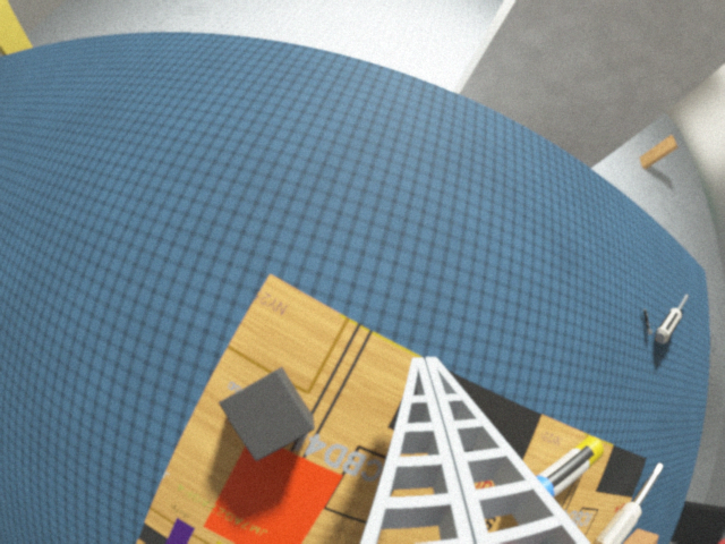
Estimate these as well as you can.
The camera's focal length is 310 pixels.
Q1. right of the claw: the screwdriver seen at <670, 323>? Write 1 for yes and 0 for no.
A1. 1

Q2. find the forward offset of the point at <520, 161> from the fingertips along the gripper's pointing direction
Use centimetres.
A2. 10.9

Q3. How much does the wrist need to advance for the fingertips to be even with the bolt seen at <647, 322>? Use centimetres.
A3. 5.3

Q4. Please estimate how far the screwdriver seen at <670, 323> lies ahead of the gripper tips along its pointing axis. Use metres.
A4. 0.047

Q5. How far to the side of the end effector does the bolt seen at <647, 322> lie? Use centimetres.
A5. right 21.5

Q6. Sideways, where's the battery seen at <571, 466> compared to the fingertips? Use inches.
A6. right 3.8

